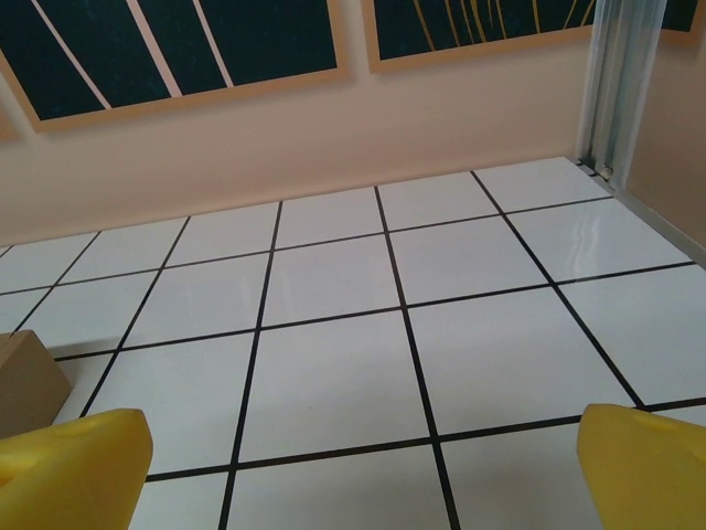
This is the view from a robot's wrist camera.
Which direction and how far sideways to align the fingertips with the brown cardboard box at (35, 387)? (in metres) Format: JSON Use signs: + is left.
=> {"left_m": 0.18}
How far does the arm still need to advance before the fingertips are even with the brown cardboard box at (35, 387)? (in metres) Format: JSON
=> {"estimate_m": 0.12}
